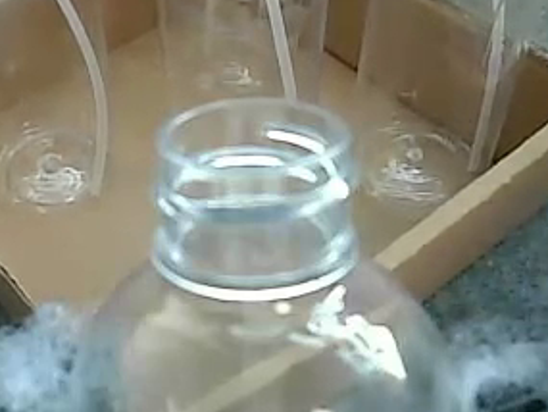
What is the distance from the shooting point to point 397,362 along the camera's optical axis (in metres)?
0.110

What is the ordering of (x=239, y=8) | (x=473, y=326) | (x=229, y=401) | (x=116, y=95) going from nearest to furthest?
(x=229, y=401), (x=239, y=8), (x=473, y=326), (x=116, y=95)

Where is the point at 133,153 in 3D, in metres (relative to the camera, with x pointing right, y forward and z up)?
(-0.046, 0.285, 0.018)

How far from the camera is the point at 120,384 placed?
0.110m

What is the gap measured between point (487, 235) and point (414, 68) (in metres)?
0.050

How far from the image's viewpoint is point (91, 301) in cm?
24.6

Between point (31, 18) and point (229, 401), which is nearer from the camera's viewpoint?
point (229, 401)

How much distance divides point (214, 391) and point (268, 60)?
125mm

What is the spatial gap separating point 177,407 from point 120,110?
203 mm

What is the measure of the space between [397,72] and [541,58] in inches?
1.64

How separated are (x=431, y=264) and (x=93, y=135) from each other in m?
0.109

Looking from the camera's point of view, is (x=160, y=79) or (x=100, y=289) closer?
(x=100, y=289)

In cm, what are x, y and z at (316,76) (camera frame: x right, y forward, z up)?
(1.1, 23.3, 3.4)

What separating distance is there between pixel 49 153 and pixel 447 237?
0.121 m

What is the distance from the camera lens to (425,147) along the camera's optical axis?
0.263 metres

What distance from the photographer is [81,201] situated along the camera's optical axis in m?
0.271

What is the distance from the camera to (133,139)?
28.9 cm

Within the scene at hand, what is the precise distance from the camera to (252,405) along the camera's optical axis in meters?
0.107

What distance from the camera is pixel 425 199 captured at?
10.59 inches

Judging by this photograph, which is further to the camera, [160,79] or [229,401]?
[160,79]

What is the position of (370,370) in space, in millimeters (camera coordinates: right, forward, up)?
(12, 109, -20)

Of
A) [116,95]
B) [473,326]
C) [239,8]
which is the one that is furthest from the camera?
[116,95]

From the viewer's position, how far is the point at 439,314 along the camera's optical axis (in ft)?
0.804
